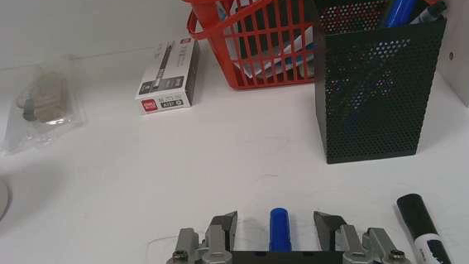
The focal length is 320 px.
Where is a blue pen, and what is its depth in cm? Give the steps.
Location: (280, 230)
Endpoints: (269, 229), (289, 229)
Span in the image = 289 − 269 = 20 px
Real span ≈ 1.3 cm
Distance = focal length × real span ÷ span in the image = 320 × 1.3 ÷ 20 = 20.8 cm
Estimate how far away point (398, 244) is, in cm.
20.5
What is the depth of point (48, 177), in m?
0.308
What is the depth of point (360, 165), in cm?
25.9
